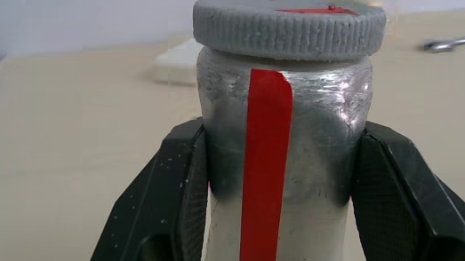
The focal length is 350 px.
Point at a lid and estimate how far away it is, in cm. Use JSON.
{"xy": [289, 25], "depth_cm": 6.6}
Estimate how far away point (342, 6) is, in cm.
7.9
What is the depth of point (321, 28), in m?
0.07
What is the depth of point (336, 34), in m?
0.07
